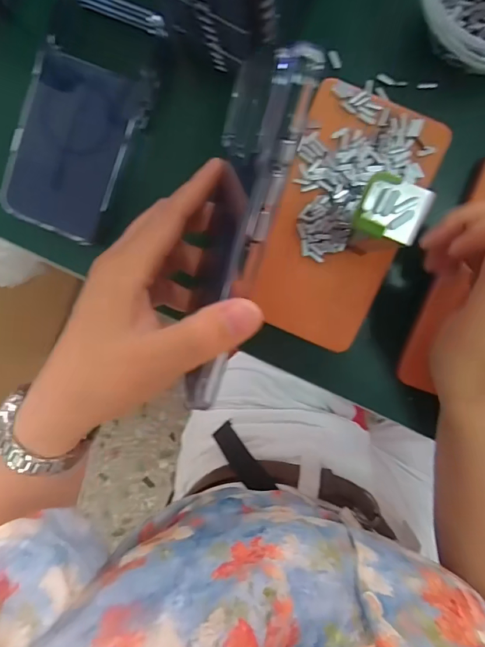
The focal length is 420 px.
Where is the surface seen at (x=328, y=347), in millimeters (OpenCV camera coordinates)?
(64, 18, 315)

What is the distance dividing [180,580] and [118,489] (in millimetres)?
1025

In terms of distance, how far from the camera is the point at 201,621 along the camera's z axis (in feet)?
0.61

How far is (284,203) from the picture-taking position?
0.30 metres

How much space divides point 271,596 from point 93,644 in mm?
79

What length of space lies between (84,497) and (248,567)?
1.08 meters

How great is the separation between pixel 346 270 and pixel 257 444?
8.35 inches

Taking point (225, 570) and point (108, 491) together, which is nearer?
point (225, 570)

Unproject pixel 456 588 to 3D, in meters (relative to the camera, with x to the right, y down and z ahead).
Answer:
(0.121, 0.150, 0.239)

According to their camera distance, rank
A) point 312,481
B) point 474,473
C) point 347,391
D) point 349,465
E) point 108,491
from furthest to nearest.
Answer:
1. point 108,491
2. point 349,465
3. point 312,481
4. point 347,391
5. point 474,473

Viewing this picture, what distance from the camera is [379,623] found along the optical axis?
199 mm

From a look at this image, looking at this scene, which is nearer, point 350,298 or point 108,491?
point 350,298

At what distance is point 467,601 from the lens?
0.23 meters

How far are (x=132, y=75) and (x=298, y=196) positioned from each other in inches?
5.70

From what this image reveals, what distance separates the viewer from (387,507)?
0.42 metres

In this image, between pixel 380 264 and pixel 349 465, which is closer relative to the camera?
pixel 380 264

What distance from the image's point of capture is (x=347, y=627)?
20.5 centimetres

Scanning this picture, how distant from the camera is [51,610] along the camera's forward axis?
19.2 centimetres

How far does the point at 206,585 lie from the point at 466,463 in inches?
7.32

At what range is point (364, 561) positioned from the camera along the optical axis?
239 millimetres

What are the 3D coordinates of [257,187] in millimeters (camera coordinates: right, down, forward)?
(6, -53, 163)

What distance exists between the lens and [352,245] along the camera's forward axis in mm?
301

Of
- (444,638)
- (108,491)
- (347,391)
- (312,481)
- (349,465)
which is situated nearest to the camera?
(444,638)
